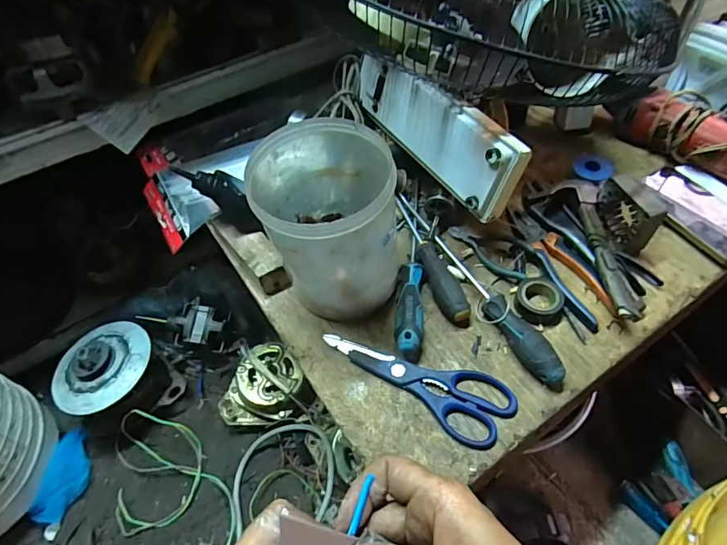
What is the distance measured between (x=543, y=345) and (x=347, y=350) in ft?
0.680

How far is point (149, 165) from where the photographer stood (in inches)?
25.92

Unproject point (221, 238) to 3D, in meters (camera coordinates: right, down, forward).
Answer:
(-0.174, -0.042, 0.590)

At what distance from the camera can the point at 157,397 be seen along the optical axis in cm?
78.8

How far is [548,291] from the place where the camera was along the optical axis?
1.735ft

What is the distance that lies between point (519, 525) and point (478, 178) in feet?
1.594

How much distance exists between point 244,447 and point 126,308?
0.320 metres

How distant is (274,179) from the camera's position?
0.481 metres

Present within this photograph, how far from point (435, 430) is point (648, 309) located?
28.8cm

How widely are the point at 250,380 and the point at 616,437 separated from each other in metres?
0.580

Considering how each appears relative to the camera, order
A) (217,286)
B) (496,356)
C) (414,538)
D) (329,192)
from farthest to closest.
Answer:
(217,286), (329,192), (496,356), (414,538)

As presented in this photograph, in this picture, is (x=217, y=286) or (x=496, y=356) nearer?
(x=496, y=356)

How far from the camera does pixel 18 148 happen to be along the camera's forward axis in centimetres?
62.2

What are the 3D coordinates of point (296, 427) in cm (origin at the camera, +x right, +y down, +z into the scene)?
(-10.1, 24.1, 73.0)

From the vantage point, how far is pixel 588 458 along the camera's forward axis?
27.70 inches

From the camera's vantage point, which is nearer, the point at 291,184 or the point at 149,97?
the point at 291,184

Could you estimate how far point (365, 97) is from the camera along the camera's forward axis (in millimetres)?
645

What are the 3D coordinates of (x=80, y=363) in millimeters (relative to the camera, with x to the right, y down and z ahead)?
(-420, 136, 728)

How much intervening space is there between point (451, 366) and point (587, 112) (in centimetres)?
45.7

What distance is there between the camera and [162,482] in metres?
0.758

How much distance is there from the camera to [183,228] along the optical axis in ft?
2.030

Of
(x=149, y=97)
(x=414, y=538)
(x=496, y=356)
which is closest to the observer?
(x=414, y=538)
